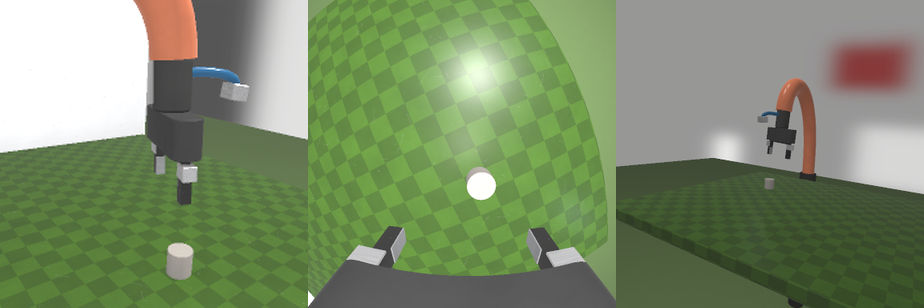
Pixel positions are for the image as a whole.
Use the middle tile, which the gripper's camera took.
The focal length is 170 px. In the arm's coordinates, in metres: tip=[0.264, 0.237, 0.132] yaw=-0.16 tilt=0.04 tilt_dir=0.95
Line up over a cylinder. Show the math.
Cylinder: pixel (480, 183)
Spot straight below the gripper: (465, 189)
Gap right in the picture: about 0.021 m
Gap up in the picture: about 0.021 m
Picture right, in the arm's axes = (cos(yaw), sin(yaw)) = (cos(-0.16), sin(-0.16)) = (0.987, -0.159)
Picture up, in the arm's axes = (-sin(yaw), cos(yaw)) = (0.159, 0.987)
Move = gap right * picture right + gap up * picture up = 0.021 * (0.987, -0.159) + 0.021 * (0.159, 0.987) = (0.024, 0.017) m
Goal = tip + move = (0.264, 0.237) + (0.024, 0.017) = (0.288, 0.254) m
Distance to move = sqrt(0.024^2 + 0.017^2) = 0.029 m
Lined up to begin with (within 0.02 m)? 0.029 >= 0.02, so no
